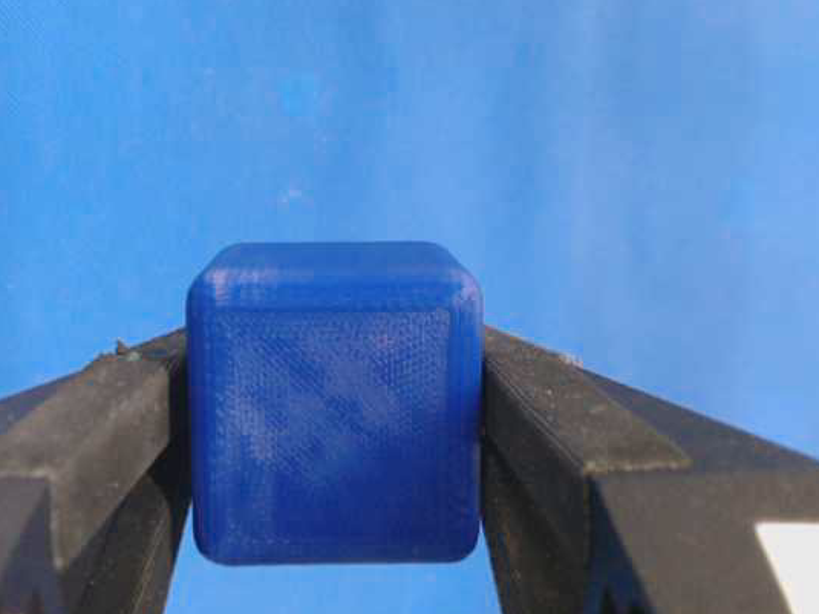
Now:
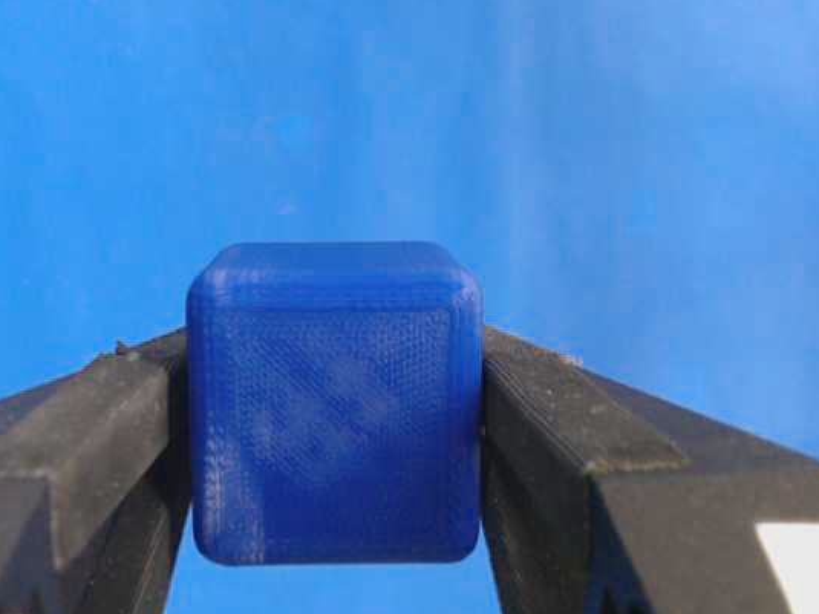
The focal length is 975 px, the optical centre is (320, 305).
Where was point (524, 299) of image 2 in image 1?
[583, 305]
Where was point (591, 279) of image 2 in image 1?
[664, 280]
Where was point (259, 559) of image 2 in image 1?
moved
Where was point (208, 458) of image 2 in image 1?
moved
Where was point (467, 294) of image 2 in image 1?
moved
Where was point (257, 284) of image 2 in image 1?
moved
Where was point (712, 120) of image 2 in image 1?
out of view
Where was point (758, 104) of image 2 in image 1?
out of view
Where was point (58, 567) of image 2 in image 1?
on the gripper
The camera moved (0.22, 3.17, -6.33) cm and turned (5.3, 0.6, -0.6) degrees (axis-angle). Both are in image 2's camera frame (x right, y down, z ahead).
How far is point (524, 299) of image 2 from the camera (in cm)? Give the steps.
Same point in image 1: (583, 305)
Lens distortion: small
Corrected for the turn = (583, 305) rotated by (-5.3, -0.6, 0.6) degrees = (573, 398)
Shift in y = 398 - 299 = 99 px
Pixels from centre = 398 - 305 = 93 px
Depth = (focal length * move down - pixels from centre * move ahead) / shift = (975 * 3.17 - 93 * (-6.33)) / 99 = (3090.75 - (-588.69)) / 99 = 3679.44 / 99 = 37.2 cm
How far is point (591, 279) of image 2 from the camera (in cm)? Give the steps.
Same point in image 1: (664, 280)
Lens distortion: small
Corrected for the turn = (664, 280) rotated by (-5.3, -0.6, 0.6) degrees = (653, 374)
Shift in y = 374 - 279 = 95 px
Pixels from centre = 374 - 305 = 69 px
Depth = (focal length * move down - pixels from centre * move ahead) / shift = (975 * 3.17 - 69 * (-6.33)) / 95 = (3090.75 - (-436.77)) / 95 = 3527.52 / 95 = 37.1 cm
